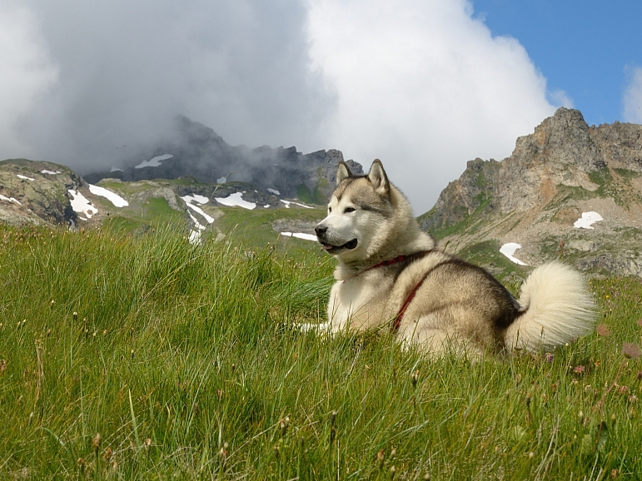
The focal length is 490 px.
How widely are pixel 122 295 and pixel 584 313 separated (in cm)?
457

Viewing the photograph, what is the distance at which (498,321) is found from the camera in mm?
4907

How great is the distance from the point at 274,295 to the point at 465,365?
2.71m

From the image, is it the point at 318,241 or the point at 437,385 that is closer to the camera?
the point at 437,385

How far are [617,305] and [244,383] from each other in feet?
24.4

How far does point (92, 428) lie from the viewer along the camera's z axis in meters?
2.60

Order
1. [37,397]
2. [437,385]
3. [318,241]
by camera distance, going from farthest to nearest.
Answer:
[318,241], [437,385], [37,397]

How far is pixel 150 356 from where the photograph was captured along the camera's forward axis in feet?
12.2

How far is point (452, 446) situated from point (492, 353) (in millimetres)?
2177

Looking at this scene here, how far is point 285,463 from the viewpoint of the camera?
2.32m

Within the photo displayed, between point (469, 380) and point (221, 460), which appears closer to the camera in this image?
point (221, 460)

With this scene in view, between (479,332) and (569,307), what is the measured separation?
2.80 ft

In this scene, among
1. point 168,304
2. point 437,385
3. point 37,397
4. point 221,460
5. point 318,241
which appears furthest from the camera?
point 318,241

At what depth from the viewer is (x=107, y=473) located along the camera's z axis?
2.20m

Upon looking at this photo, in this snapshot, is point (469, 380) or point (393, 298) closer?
point (469, 380)

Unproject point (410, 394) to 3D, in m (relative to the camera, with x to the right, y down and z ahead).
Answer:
(0.58, 0.99, 3.13)

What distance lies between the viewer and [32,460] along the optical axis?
2356 mm

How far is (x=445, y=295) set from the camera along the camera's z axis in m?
5.39

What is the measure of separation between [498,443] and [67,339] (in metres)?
3.22

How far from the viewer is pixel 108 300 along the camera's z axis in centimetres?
500

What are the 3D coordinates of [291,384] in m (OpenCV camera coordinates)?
(-0.19, 0.94, 3.16)

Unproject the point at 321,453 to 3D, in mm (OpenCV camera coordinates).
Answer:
(0, 1041, 2385)

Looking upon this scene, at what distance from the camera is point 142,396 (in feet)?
9.61
